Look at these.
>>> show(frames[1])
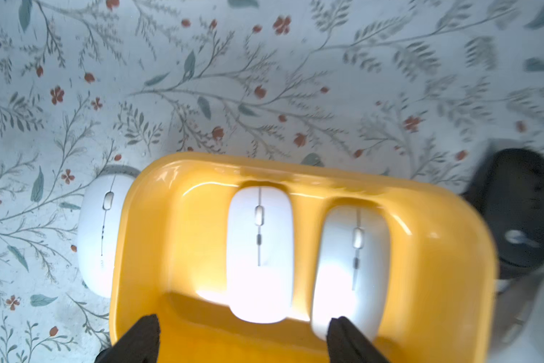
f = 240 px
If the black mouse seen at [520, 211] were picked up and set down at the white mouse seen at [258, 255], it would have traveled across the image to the left.
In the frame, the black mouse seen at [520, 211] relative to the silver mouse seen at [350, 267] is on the right.
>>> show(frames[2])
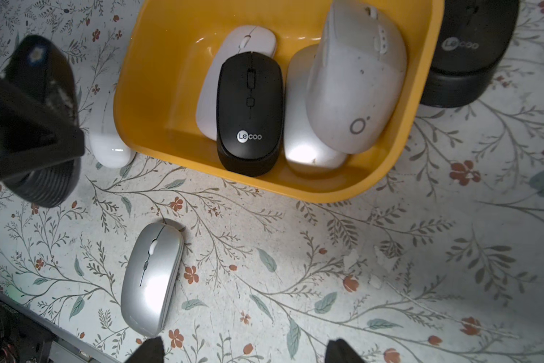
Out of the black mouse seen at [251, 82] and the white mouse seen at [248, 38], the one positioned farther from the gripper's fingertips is the white mouse.
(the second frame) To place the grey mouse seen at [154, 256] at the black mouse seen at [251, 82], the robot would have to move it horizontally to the right in the image.
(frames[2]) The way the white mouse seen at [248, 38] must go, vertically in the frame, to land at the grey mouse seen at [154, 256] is down.
